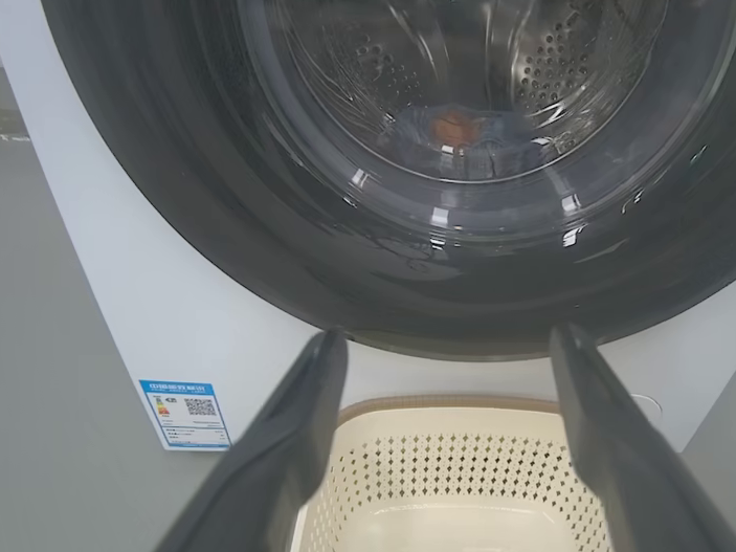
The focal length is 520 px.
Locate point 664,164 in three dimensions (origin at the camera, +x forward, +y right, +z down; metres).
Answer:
(0.310, 0.197, -0.074)

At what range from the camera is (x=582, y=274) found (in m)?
0.344

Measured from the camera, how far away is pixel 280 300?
36.8 centimetres

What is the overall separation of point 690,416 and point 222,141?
494 mm

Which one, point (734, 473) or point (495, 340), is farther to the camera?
point (734, 473)

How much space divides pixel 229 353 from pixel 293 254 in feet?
0.504

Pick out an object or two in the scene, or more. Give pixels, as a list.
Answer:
- drum (570, 51)

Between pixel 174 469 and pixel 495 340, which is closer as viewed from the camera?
pixel 495 340

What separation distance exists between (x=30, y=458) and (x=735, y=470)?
741 millimetres

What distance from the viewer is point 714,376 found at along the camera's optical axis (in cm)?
43.9

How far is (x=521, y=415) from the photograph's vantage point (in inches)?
17.83

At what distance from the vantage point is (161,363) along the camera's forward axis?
47.8cm

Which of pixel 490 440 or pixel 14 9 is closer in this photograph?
pixel 14 9

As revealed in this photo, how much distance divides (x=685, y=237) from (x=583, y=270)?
0.071m

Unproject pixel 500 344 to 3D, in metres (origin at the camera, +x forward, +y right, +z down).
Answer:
(0.368, 0.098, 0.050)

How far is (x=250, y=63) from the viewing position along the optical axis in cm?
31.4

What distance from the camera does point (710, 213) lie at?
0.296 meters

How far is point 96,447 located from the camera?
1.896 ft
